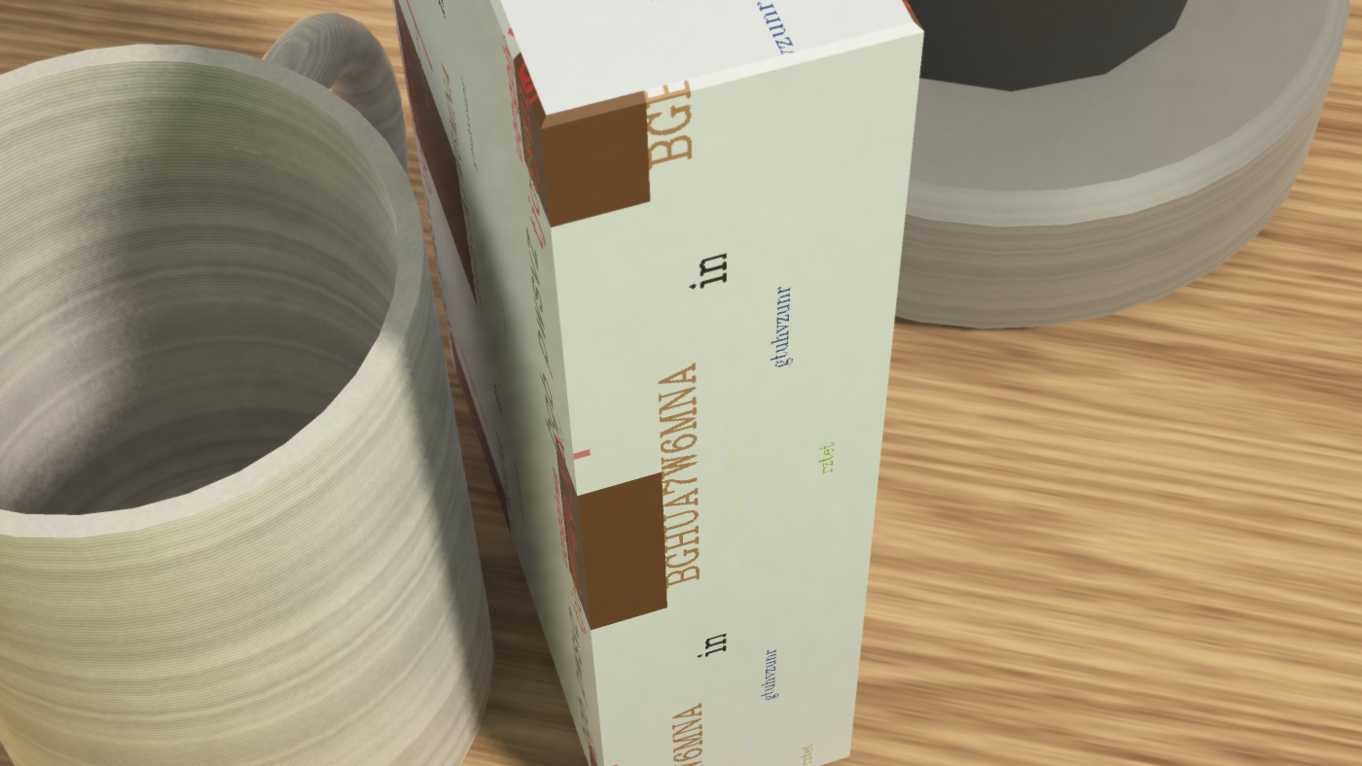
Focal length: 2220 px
In this picture, how far from the camera is the mug at (x=195, y=363)? A rough figure will do. Don't use digits.
three hundred thirty-nine millimetres
Camera-wise, the spot at (x=491, y=230) or the spot at (x=626, y=148), which is closer?
the spot at (x=626, y=148)
Which one is closer to the lens, the spot at (x=840, y=555) or the spot at (x=1183, y=578), in this image?
the spot at (x=840, y=555)
Estimate depth: the spot at (x=489, y=25). A rough figure will do. Don't use digits.
two hundred nineteen millimetres
